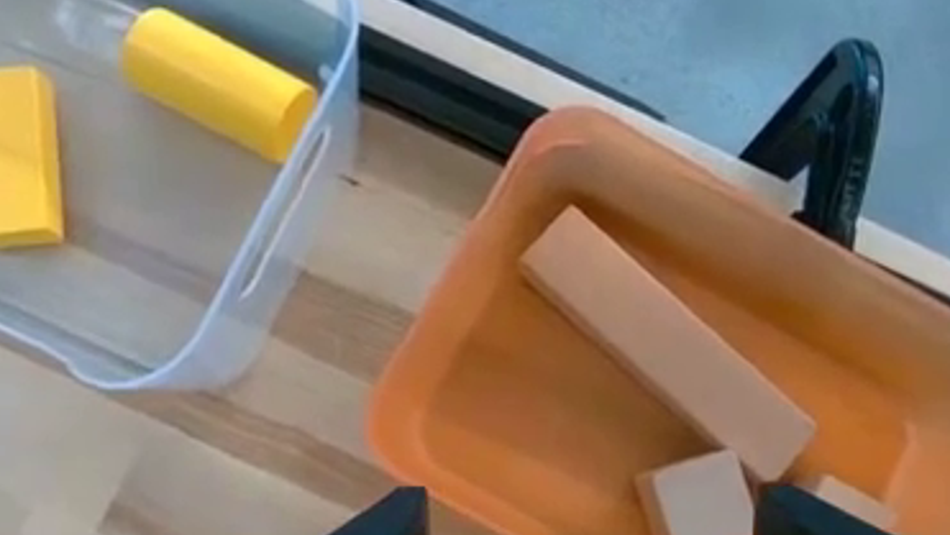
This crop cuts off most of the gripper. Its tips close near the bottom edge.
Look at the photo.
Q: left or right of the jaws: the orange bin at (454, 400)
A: left
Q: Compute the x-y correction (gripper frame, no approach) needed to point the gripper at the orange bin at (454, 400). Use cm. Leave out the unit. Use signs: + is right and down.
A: (-3.7, 6.1)
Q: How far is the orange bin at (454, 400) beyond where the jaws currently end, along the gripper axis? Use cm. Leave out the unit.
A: 18.9
